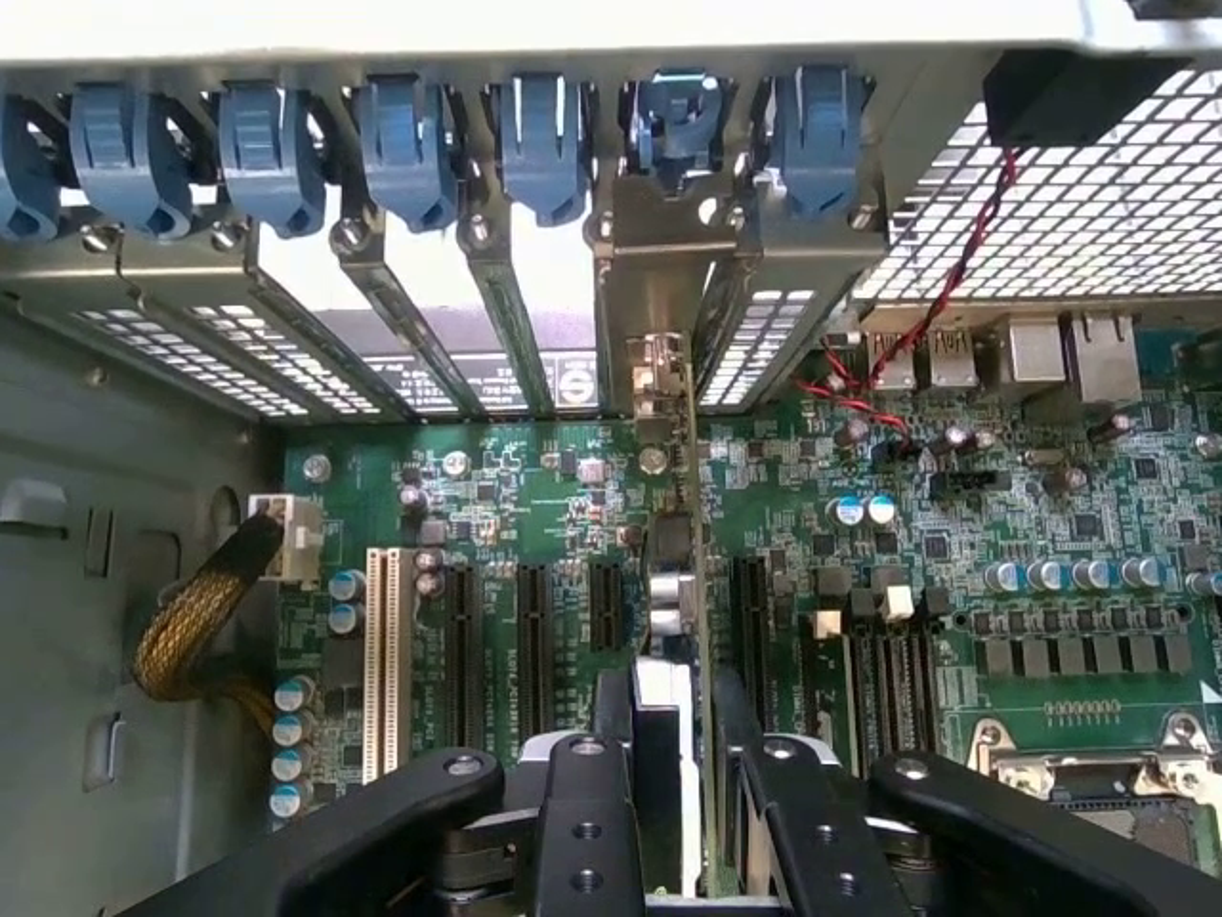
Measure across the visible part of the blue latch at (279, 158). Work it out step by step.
Real span ≈ 1.3 cm
Edge pixels: (224, 168), (315, 153)
Span in the image = sqrt((315 - 224)^2 + (168 - 153)^2) = 92 px
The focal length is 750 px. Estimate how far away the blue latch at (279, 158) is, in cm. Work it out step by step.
Distance from the camera = focal length * real span / span in the image = 750 * 1.3 / 92 = 10.6 cm
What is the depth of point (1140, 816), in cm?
20.6
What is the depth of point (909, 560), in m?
0.220
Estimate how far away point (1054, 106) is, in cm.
9.4
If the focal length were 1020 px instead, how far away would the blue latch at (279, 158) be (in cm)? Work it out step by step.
Distance from the camera = focal length * real span / span in the image = 1020 * 1.3 / 92 = 14.4 cm
